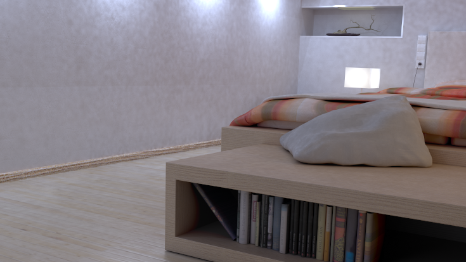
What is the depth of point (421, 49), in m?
4.977
